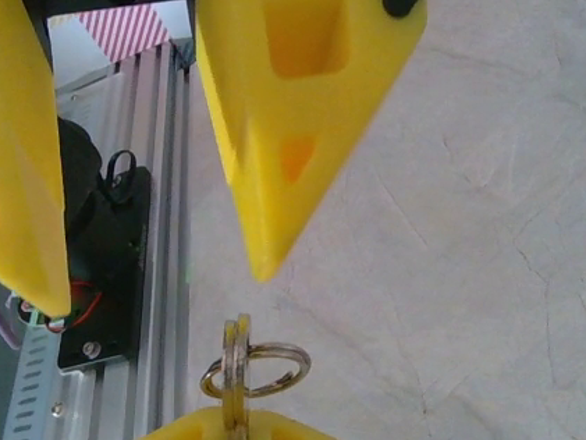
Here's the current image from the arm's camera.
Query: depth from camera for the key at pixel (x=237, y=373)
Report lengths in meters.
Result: Roughly 0.075 meters.
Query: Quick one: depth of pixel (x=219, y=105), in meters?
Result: 0.098 meters.
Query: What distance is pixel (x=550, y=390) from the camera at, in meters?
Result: Looks like 0.298 meters.
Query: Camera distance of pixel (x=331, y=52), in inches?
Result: I'd say 3.0 inches.
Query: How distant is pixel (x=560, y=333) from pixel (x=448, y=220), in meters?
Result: Looks like 0.099 meters.
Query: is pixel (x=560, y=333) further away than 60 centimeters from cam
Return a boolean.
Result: False
